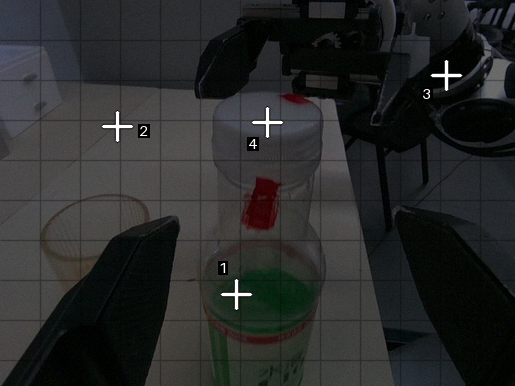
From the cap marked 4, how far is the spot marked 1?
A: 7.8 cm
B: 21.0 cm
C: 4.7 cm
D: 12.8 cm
A
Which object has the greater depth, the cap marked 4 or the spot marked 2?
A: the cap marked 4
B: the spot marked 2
B
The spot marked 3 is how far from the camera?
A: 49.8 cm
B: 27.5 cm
B
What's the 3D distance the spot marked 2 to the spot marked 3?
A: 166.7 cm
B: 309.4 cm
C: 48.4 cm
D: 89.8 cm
C
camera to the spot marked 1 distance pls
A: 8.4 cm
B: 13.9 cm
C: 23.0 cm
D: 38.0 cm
B
